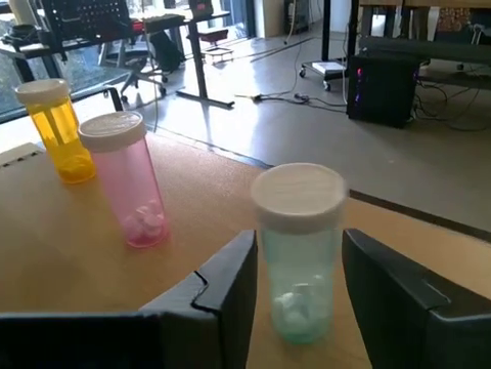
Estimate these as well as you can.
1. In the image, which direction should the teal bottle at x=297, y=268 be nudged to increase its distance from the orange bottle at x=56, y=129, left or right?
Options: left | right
right
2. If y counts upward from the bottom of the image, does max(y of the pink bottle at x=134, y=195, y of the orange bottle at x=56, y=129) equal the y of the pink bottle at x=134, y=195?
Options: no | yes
no
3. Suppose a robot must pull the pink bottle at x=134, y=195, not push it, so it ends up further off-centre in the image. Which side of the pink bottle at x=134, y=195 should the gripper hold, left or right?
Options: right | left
left
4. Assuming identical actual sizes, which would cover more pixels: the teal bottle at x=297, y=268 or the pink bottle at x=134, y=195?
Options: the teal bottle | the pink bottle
the teal bottle
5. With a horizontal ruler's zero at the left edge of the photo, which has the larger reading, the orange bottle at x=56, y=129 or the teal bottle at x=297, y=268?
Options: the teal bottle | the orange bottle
the teal bottle
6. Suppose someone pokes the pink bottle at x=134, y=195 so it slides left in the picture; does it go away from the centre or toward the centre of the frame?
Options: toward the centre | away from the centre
away from the centre
